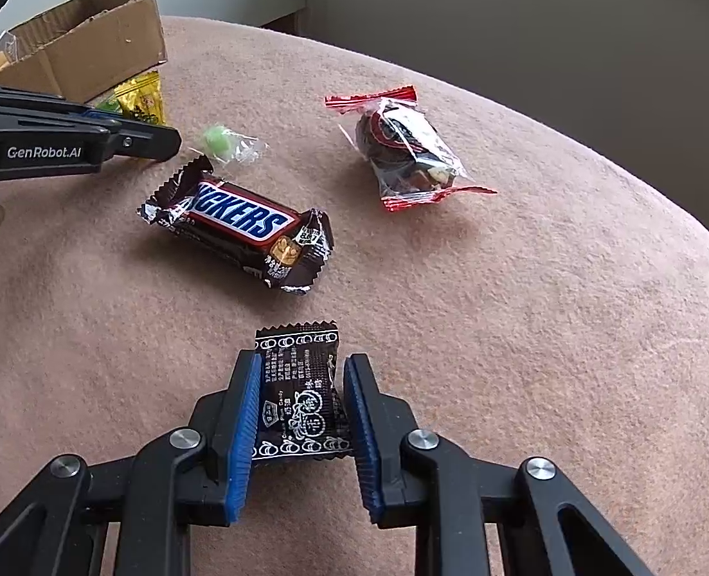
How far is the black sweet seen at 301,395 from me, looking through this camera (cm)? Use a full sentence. The distance between the lens and the black sweet seen at 301,395 is 11.0 cm.
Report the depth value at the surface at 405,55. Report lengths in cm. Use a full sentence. The distance from the camera to the surface at 405,55 is 65.0 cm.
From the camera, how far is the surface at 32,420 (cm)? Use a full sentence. The surface at 32,420 has a depth from the camera of 10.5 cm.
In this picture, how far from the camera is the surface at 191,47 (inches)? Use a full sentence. In this image, the depth of the surface at 191,47 is roughly 10.7 in.
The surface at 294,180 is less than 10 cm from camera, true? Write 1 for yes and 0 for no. 0
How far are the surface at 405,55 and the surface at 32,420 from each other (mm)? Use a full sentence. A string stretched from the surface at 405,55 to the surface at 32,420 would measure 763 mm.
